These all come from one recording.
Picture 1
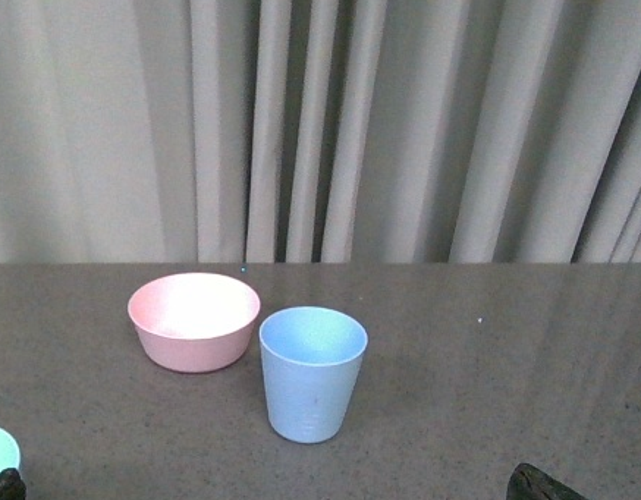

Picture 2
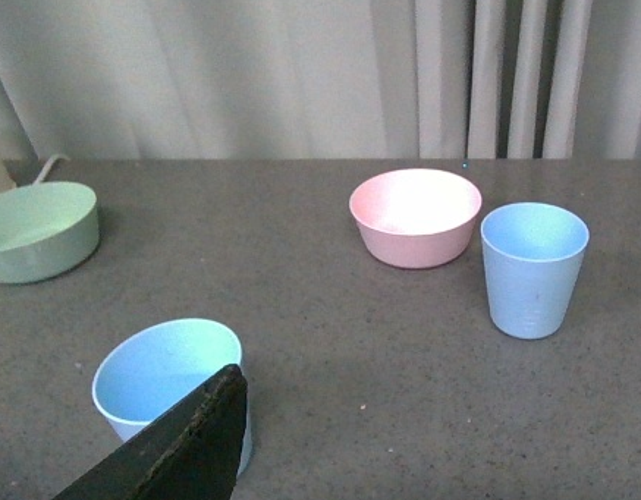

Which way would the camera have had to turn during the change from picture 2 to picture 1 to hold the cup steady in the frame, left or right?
Left.
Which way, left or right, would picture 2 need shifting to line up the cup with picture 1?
Left.
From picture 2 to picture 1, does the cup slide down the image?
Yes.
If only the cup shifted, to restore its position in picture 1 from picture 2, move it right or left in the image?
Left.
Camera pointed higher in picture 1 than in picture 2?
Yes.
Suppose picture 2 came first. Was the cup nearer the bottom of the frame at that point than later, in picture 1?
No.
